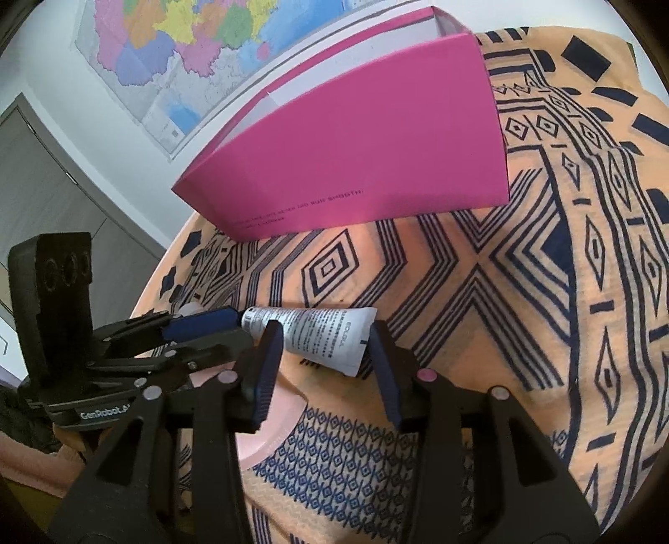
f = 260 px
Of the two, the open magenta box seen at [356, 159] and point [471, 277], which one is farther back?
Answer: the open magenta box seen at [356, 159]
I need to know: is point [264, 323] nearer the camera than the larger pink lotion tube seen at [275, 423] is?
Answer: no
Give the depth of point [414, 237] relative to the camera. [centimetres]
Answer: 15.7cm
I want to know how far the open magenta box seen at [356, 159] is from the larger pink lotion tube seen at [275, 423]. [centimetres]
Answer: 15.8cm
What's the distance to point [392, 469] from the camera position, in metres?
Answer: 0.084m
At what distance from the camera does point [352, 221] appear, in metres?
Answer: 0.198m
